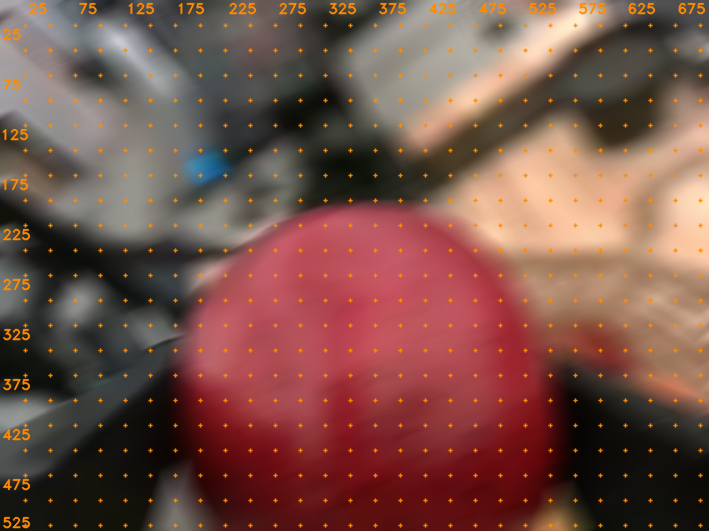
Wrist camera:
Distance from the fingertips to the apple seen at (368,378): 3 cm.
